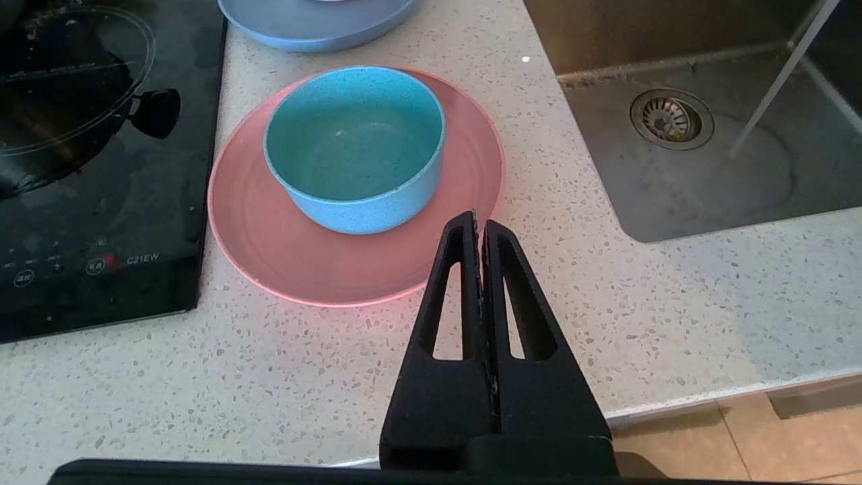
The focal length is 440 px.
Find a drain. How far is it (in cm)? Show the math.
Position in the image: (671, 116)
Endpoints: (630, 108), (713, 129)
Apparent size = sqrt((713 - 630)**2 + (129 - 108)**2) = 86 px
Actual size ~ 10.4 cm
Depth = focal length * actual size / apparent size = 440 * 10.4 / 86 = 53.2 cm
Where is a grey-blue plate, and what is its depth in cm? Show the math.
Position in the image: (300, 25)
Endpoints: (236, 25), (396, 25)
Apparent size = 396 - 236 = 160 px
Actual size ~ 11.9 cm
Depth = focal length * actual size / apparent size = 440 * 11.9 / 160 = 32.7 cm
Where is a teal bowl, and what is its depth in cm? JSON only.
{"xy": [354, 135], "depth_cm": 27.3}
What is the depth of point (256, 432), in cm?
21.1
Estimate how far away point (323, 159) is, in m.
0.266
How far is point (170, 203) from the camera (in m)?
0.268
